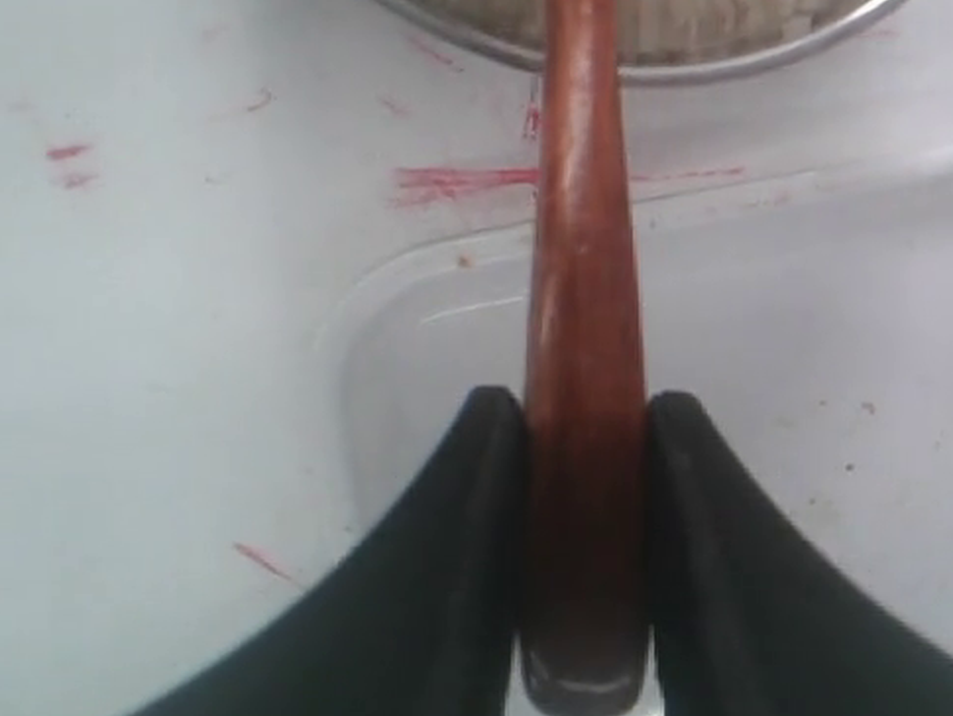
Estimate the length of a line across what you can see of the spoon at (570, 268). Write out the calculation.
Actual span ≈ 1.2 cm
Opposite edges: (533, 268), (635, 268)
Span in the image = 635 − 533 = 102 px
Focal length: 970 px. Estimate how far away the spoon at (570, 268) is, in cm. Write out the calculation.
Depth = focal length × actual span / span in the image = 970 × 1.2 / 102 = 11.4 cm
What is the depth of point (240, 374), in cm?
19.6
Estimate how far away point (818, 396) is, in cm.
24.1
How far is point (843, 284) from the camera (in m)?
0.238
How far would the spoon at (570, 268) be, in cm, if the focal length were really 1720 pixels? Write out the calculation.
Depth = focal length × actual span / span in the image = 1720 × 1.2 / 102 = 20.2 cm
